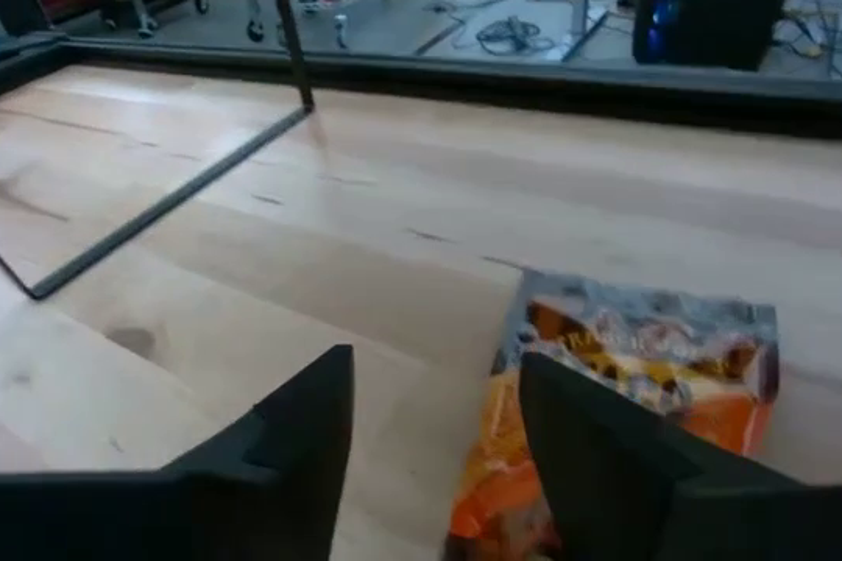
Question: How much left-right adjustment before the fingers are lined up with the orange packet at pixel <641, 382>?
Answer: 62 millimeters right

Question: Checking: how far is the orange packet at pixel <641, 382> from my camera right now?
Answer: 146 millimeters

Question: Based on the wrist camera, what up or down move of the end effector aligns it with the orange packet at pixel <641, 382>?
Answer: 23 millimeters down

